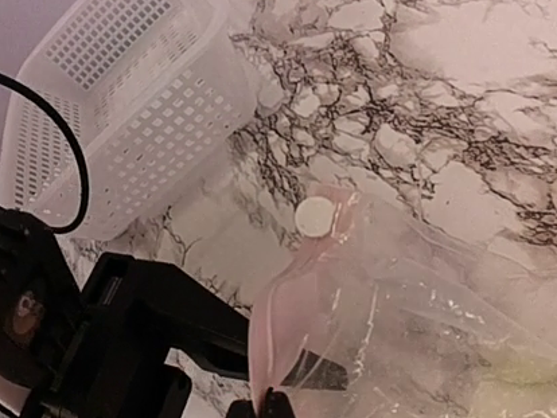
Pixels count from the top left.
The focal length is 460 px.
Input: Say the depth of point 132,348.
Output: ~0.16m.
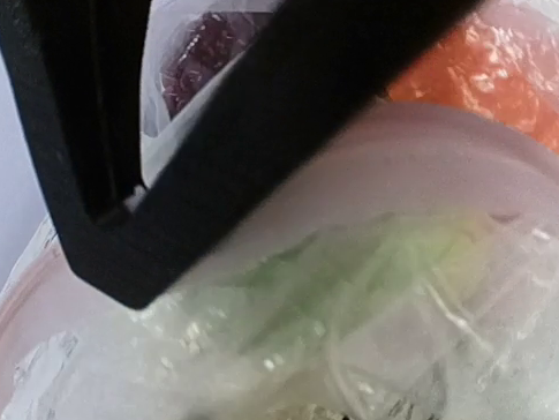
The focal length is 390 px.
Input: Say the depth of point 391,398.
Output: ~0.12m.
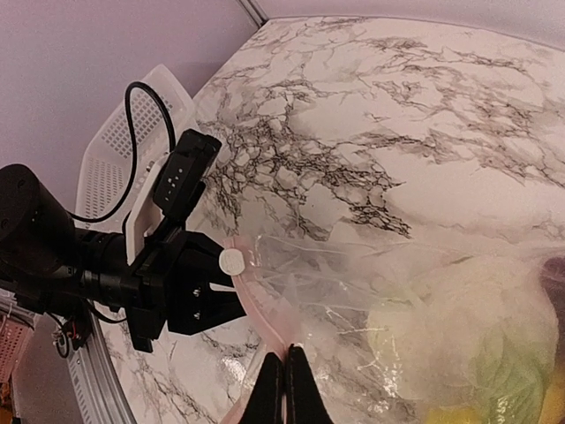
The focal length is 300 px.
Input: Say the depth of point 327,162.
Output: ~0.34m.
